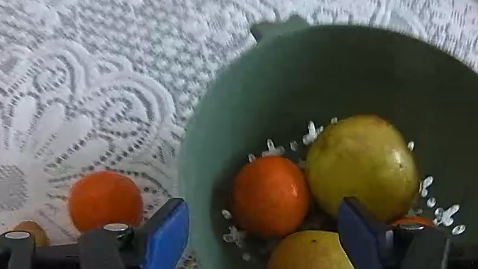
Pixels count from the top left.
true width of the orange near x=272, y=199: 4 cm
estimated depth of the yellow fruit near x=359, y=158: 24 cm
Euclidean the green bowl near x=306, y=73–the orange near x=272, y=199: 8 cm
